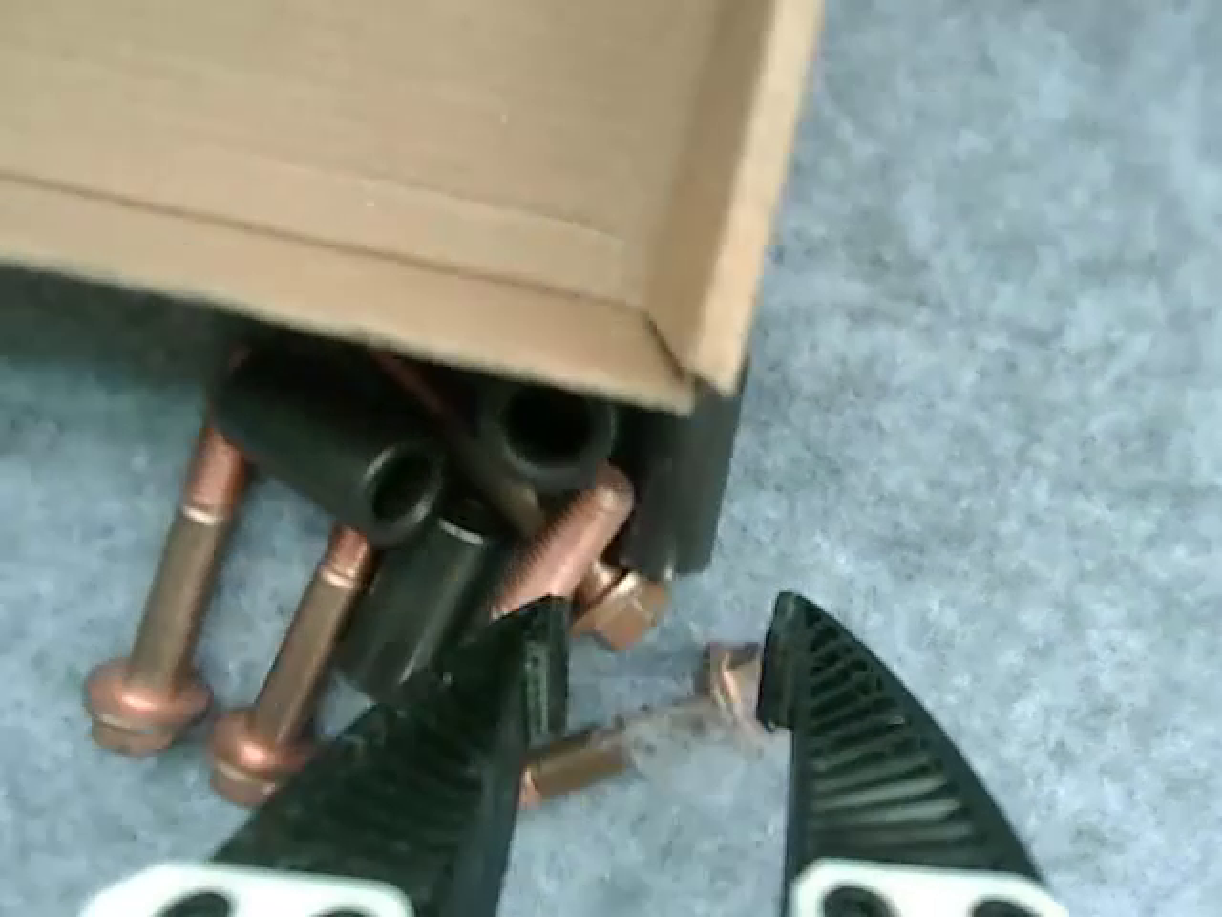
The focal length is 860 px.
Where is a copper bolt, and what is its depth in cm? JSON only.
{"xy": [260, 740], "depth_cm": 15.0}
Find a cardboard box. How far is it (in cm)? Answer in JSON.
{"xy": [506, 186], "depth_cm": 12.8}
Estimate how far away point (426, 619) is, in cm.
13.8
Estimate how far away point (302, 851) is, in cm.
7.8
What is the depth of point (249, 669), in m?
0.16
